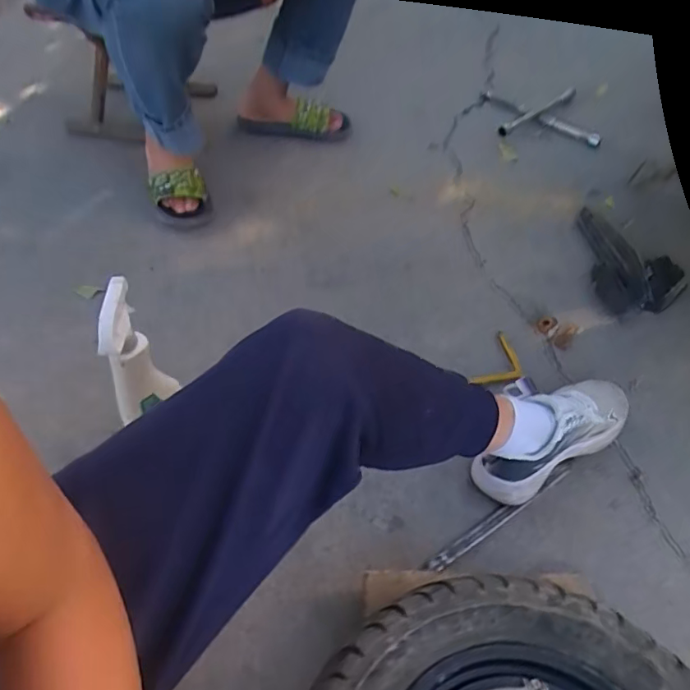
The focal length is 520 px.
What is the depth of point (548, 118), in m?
1.332
